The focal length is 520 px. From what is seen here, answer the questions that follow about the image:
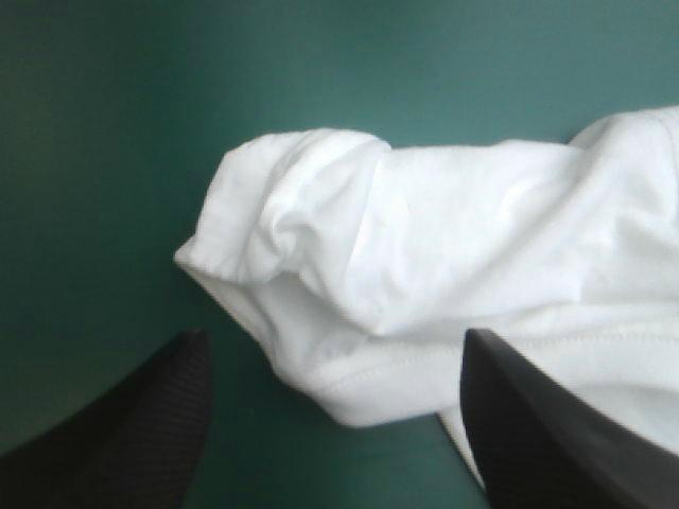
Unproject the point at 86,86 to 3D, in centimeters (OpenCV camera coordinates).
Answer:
(-10.2, -5.9, 21.8)

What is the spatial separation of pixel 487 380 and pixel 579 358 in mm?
113

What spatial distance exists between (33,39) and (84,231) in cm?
8.5

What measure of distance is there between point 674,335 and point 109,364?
21.1 centimetres

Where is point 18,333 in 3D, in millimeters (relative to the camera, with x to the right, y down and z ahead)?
(-121, 40, 202)

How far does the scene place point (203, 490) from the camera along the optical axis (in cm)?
19.6

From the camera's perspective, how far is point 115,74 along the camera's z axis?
219mm

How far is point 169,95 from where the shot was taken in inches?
8.59

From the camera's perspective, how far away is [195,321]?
0.205m

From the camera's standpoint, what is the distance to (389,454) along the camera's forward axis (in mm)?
199

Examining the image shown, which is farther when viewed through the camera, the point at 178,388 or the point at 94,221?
the point at 94,221

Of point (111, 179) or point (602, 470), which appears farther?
point (111, 179)

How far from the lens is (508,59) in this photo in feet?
0.738

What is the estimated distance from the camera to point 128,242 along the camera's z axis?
20.8cm

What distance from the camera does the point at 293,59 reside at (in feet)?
0.729

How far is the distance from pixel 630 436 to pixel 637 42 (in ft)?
0.679

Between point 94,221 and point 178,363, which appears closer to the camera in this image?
point 178,363
